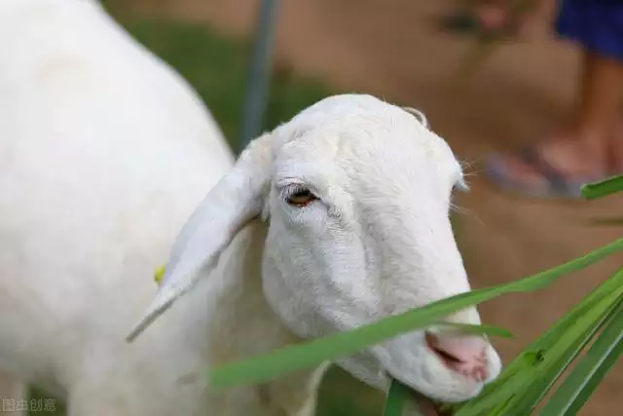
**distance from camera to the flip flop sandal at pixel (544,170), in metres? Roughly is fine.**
2.50

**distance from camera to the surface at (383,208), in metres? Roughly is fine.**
0.96

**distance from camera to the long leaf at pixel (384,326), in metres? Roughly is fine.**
0.78

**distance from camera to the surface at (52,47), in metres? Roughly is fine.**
1.42

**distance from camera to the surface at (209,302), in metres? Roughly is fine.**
1.14

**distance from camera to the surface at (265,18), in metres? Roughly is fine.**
1.84

